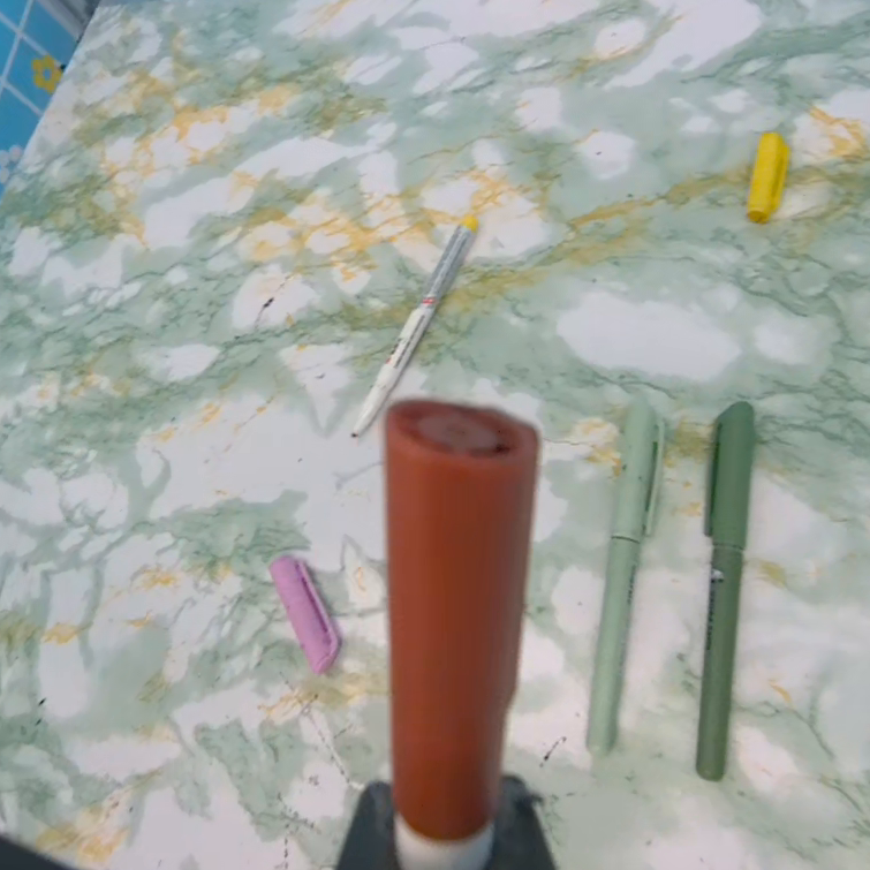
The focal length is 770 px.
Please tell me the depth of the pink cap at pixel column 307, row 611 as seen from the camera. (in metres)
Maybe 0.372 m.
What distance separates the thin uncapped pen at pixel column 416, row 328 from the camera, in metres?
Roughly 0.414 m.
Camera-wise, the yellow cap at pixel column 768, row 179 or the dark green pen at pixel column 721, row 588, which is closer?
It looks like the dark green pen is nearer.
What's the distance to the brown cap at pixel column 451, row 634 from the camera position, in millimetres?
That's 67 mm.
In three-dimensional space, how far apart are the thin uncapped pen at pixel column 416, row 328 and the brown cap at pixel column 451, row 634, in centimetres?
They're about 35.0 cm apart.
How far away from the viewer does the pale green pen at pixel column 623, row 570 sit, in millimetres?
Around 320 mm.
